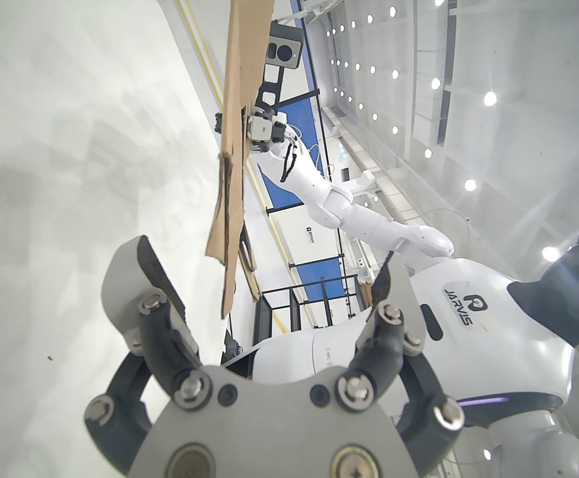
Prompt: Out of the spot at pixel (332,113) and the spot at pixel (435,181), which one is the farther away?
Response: the spot at pixel (332,113)

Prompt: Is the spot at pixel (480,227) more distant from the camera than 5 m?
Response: nope

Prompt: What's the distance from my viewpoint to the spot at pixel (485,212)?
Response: 3.26 m

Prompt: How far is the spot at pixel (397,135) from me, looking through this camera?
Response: 4.77 m

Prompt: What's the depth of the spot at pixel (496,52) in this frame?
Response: 2.27 m

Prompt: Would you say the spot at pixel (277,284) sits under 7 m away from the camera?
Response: yep

